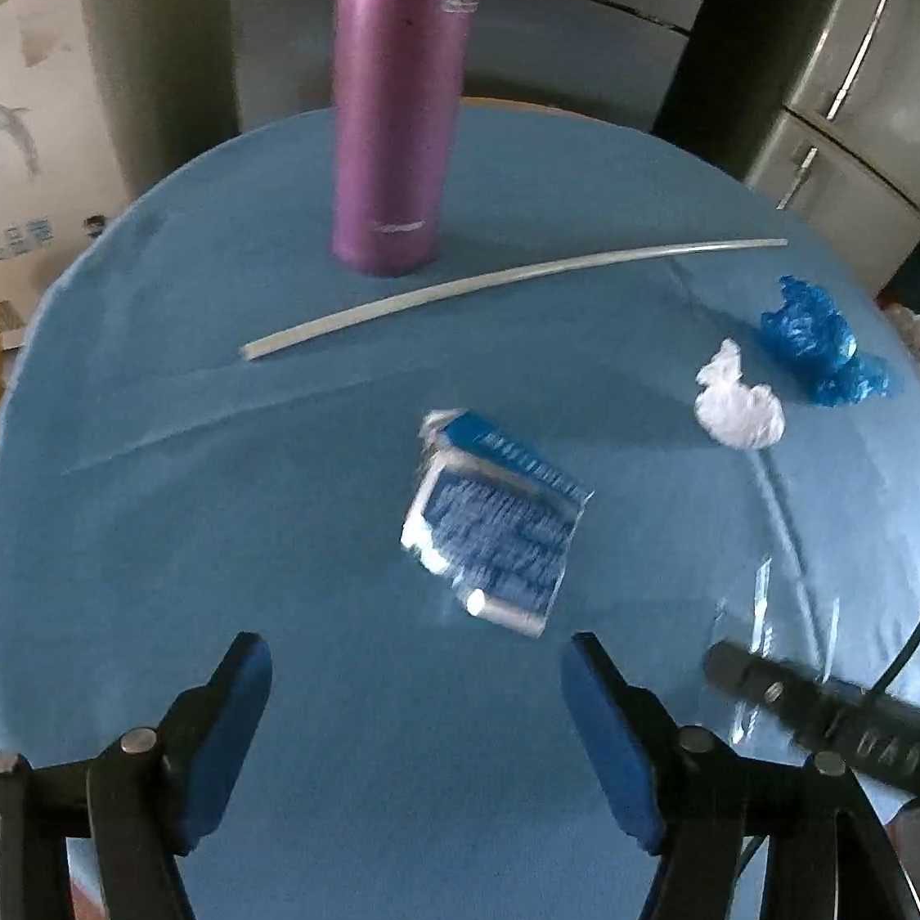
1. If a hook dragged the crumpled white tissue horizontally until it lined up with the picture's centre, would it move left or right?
left
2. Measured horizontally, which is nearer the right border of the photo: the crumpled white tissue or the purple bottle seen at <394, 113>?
the crumpled white tissue
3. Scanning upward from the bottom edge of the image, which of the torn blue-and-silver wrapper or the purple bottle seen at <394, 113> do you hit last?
the purple bottle
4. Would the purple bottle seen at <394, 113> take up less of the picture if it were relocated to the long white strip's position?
yes
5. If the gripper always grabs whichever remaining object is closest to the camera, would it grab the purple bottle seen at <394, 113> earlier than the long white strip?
yes
